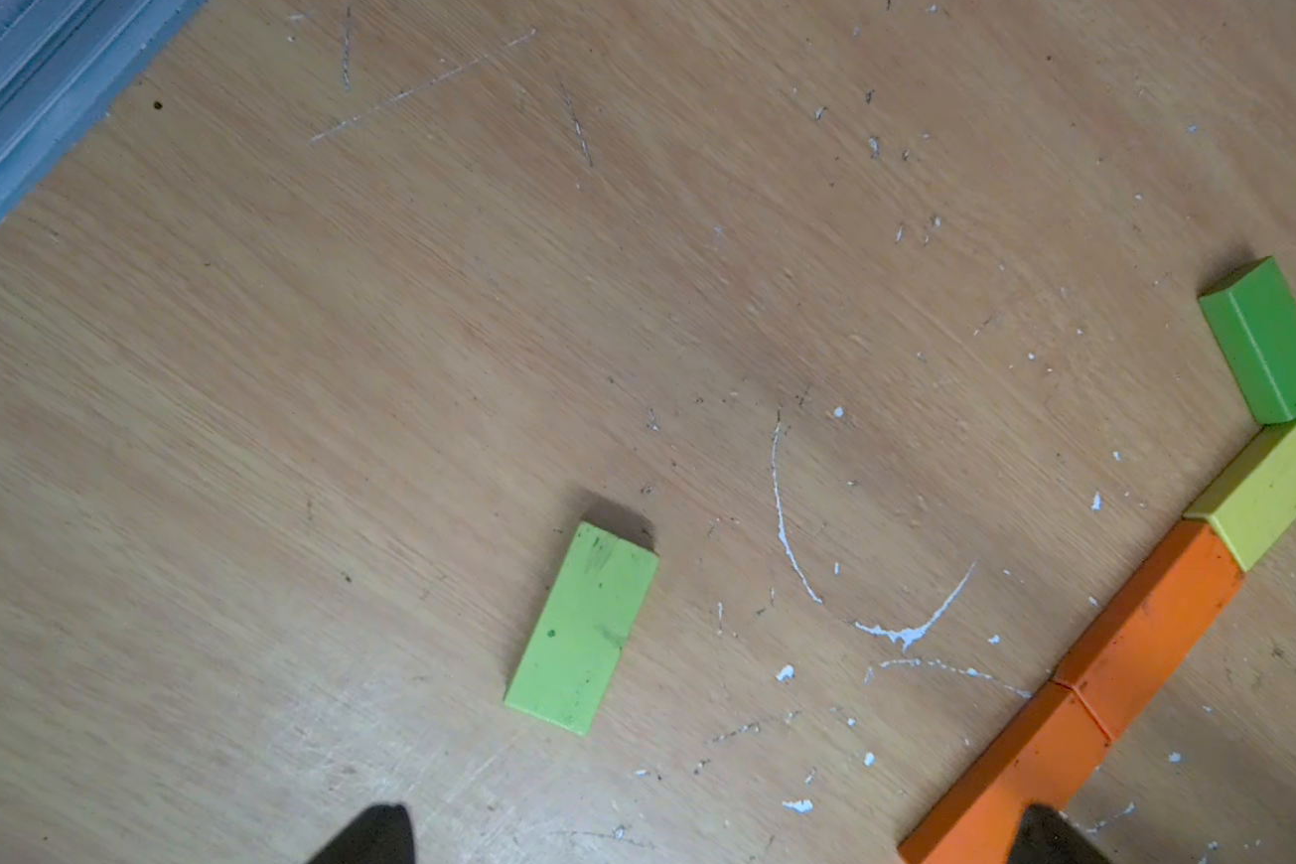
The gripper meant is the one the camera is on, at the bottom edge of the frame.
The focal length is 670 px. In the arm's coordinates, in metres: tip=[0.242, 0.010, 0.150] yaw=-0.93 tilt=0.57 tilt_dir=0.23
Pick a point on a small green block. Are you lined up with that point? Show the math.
Small green block: at (595, 601)
Where the gripper would land: (595, 645)
Offset right in the picture ≈ 0.000 m
Offset up in the picture ≈ 0.014 m
Picture right, in the arm's axes = (cos(yaw), sin(yaw)) = (cos(-0.93), sin(-0.93)) = (0.598, -0.802)
Picture up, in the arm's axes = (-sin(yaw), cos(yaw)) = (0.802, 0.598)
Move = offset right × picture right + offset up × picture up = 0.000 × (0.598, -0.802) + 0.014 × (0.802, 0.598) = (0.011, 0.008) m
Target = tip + move = (0.242, 0.010) + (0.011, 0.008) = (0.253, 0.018) m
Distance to move = √(0.011² + 0.008²) = 0.014 m
Lined up (within 0.02 m)? 0.014 < 0.02, so yes
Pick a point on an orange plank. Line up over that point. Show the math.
Orange plank: at (1045, 755)
Where the gripper would land: (595, 645)
Offset right in the picture ≈ 0.171 m
Offset up in the picture ≈ -0.048 m
Picture right, in the arm's axes = (cos(yaw), sin(yaw)) = (cos(-0.93), sin(-0.93)) = (0.598, -0.802)
Picture up, in the arm's axes = (-sin(yaw), cos(yaw)) = (0.802, 0.598)
Move = offset right × picture right + offset up × picture up = 0.171 × (0.598, -0.802) + (-0.048) × (0.802, 0.598) = (0.064, -0.166) m
Target = tip + move = (0.242, 0.010) + (0.064, -0.166) = (0.306, -0.156) m
Distance to move = √(0.064² + (-0.166)²) = 0.178 m
Lined up before the move (within 0.02 m)? 0.178 ≥ 0.02, so no
